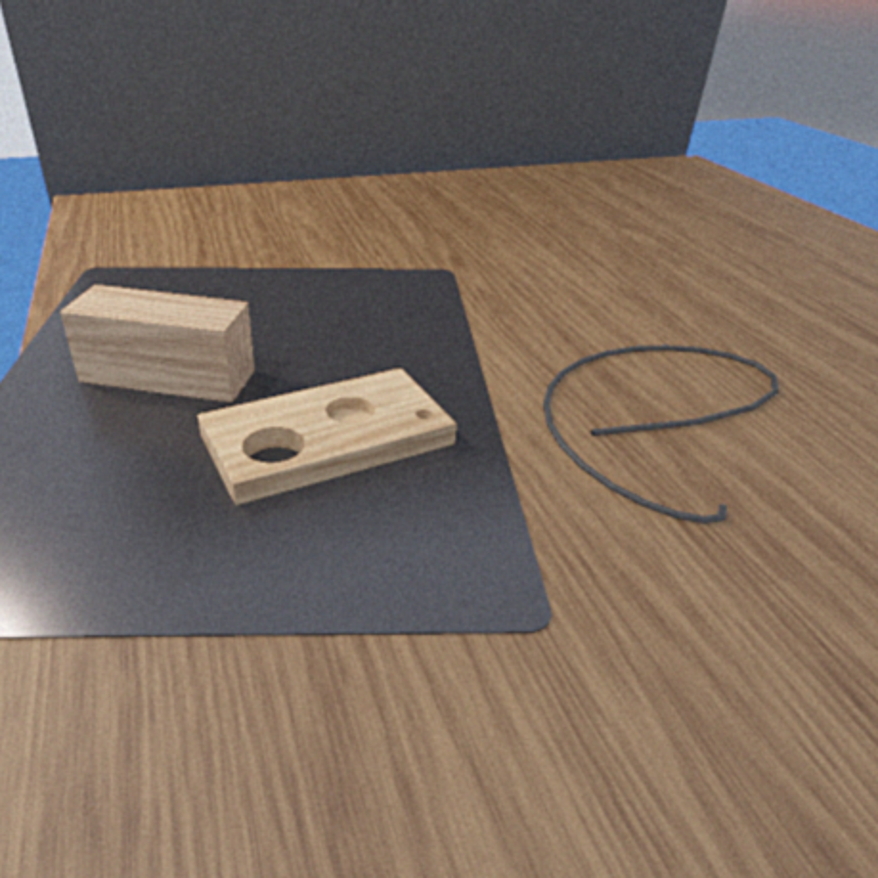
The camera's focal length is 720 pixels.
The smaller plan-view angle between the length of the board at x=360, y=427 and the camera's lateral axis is 30°.
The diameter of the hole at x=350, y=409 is 1.1 in.
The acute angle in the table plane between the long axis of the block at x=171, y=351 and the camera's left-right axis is 8°.
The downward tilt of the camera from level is 35°.
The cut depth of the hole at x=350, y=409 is 0.3 in.
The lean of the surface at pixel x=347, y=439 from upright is 90°.
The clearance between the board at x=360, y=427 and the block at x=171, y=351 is 1.0 in.
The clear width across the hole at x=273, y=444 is 1.3 in.
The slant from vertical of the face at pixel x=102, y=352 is 0°.
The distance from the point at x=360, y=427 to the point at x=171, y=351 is 4.7 in.
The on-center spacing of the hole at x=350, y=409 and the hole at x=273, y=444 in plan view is 2.0 in.
